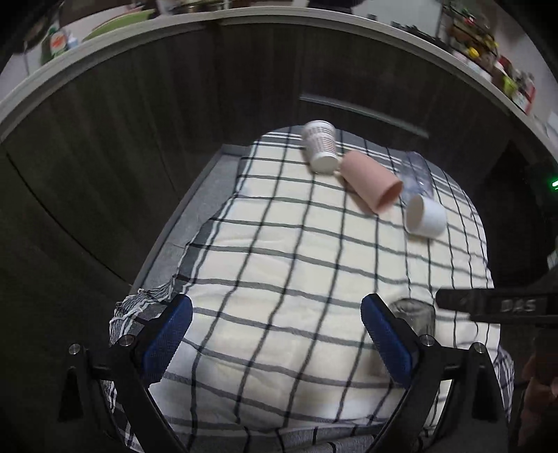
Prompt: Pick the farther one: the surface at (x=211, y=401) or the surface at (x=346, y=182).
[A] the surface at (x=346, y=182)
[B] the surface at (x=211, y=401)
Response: [A] the surface at (x=346, y=182)

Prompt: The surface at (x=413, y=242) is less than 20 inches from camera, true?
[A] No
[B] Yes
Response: [B] Yes

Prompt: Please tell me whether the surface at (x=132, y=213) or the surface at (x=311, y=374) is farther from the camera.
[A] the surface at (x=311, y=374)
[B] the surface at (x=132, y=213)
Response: [B] the surface at (x=132, y=213)

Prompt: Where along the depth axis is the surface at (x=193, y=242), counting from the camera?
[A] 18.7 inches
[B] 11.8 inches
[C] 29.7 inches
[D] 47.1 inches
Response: [B] 11.8 inches

